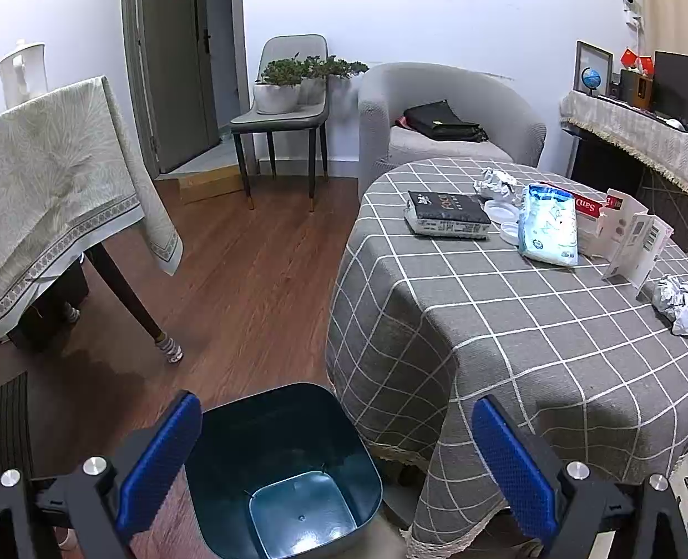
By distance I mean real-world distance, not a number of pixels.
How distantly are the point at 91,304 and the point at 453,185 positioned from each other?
1255mm

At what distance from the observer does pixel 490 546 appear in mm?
437

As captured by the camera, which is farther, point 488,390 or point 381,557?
point 381,557

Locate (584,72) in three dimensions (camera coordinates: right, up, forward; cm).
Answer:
(125.4, 109.6, 119.2)

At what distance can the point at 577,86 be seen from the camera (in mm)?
1286

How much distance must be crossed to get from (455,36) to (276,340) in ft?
5.356

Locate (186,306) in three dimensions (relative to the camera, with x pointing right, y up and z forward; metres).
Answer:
(-0.509, -0.081, 1.016)

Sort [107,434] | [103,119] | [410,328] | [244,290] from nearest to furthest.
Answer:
[410,328] < [103,119] < [107,434] < [244,290]

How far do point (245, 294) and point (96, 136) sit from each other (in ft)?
2.319

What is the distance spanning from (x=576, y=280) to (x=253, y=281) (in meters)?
0.999

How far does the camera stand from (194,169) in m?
2.181

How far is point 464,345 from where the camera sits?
20.2 centimetres

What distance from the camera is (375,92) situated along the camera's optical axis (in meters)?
1.082

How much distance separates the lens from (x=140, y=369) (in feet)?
2.623

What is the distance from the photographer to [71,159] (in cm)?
39.1

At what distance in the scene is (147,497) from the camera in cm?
6.2

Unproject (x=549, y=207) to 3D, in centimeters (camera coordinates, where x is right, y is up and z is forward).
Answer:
(19.2, 7.0, 27.3)

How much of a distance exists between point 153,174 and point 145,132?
32.3 centimetres

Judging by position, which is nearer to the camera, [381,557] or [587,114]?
[381,557]

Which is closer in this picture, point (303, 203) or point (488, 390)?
point (488, 390)

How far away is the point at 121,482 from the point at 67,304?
4.124ft

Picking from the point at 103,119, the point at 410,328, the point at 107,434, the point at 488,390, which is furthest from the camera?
the point at 107,434

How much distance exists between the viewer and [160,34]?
5.552 ft
